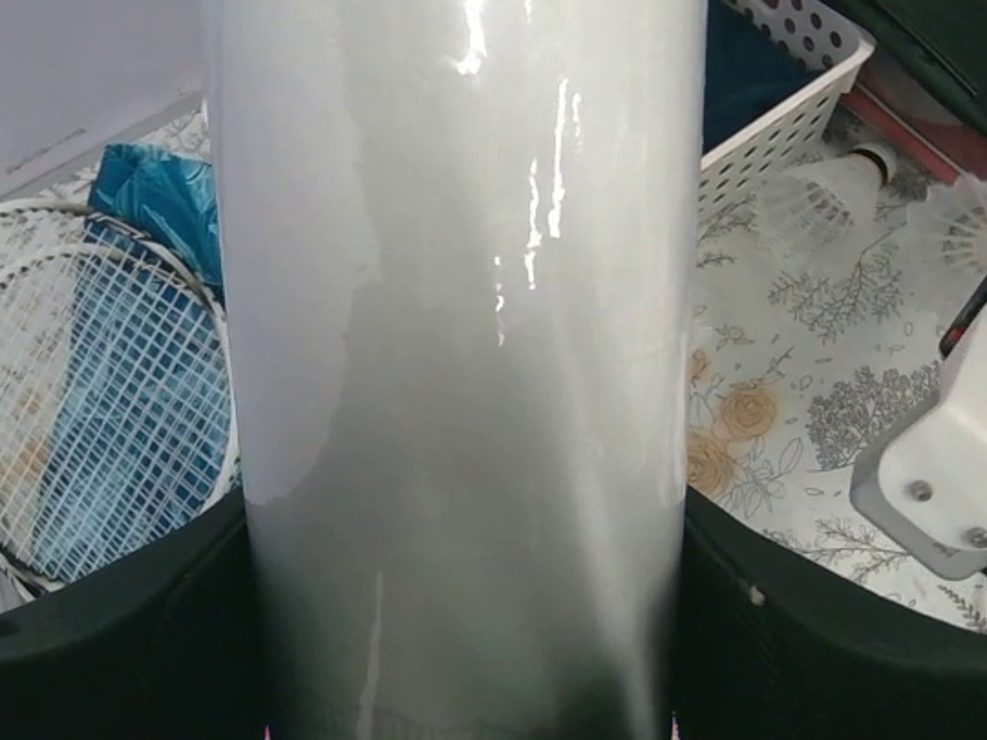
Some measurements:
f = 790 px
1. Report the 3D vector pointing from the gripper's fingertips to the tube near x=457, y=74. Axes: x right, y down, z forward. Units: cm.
(-0.1, -4.8, -7.3)
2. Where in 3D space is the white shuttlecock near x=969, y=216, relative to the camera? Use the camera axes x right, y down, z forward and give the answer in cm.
(25.7, -8.7, 41.5)
